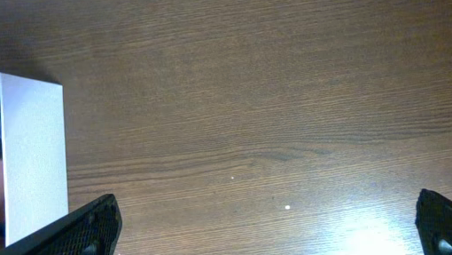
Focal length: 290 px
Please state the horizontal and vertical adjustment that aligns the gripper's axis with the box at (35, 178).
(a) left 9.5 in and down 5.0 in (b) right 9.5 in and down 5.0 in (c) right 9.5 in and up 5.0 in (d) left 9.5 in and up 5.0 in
(a)
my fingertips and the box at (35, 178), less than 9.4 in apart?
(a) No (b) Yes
(a)
